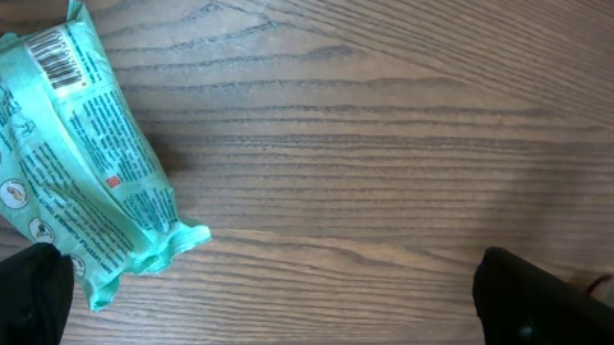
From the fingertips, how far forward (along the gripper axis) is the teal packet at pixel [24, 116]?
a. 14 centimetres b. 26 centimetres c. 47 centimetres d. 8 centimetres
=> d. 8 centimetres
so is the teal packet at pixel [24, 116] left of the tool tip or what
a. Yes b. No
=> a. Yes
